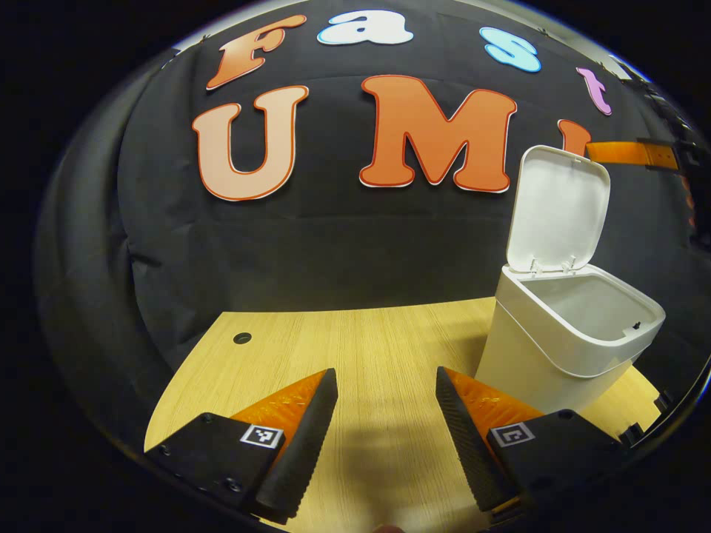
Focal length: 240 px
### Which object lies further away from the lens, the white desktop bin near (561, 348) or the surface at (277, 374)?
The surface at (277, 374).

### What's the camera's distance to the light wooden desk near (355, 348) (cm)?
49.3 centimetres.

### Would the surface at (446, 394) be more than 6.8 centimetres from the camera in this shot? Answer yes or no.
Yes.

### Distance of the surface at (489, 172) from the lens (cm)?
43.1 centimetres.

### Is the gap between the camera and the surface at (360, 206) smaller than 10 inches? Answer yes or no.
No.

